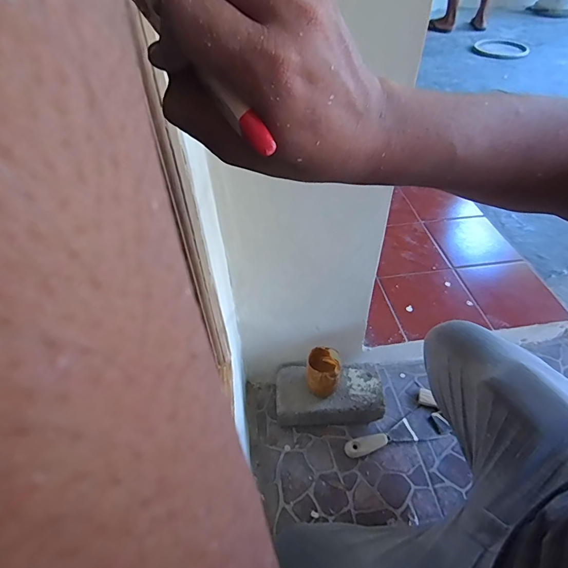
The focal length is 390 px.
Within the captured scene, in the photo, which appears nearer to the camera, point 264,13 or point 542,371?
point 264,13

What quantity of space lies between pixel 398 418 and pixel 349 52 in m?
0.729

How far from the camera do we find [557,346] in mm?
878

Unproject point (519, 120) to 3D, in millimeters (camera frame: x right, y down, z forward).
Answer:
(142, -99, 233)

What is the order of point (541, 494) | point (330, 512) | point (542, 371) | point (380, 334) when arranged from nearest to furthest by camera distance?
point (541, 494)
point (542, 371)
point (330, 512)
point (380, 334)

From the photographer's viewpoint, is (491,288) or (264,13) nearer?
(264,13)

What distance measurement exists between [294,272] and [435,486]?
17.83 inches

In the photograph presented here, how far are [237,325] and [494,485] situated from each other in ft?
1.429

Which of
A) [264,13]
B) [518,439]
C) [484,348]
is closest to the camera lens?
[264,13]

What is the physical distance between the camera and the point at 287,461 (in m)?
0.712

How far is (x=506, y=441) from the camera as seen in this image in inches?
18.77

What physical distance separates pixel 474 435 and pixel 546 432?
0.094m

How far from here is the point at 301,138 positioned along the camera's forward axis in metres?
0.167

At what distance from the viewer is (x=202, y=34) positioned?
0.456 feet

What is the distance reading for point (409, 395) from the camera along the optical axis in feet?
2.621

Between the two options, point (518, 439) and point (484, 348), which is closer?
point (518, 439)

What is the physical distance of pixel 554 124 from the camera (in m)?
0.240

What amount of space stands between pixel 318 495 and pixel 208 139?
66.1cm

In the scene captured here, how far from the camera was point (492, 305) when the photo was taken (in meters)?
0.902

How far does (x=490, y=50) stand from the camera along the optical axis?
7.363 feet

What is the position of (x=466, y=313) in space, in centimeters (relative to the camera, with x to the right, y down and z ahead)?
(41.6, 6.7, 88.0)

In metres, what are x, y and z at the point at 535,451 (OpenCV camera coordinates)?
(0.296, 0.198, 0.454)

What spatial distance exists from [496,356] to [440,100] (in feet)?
1.512
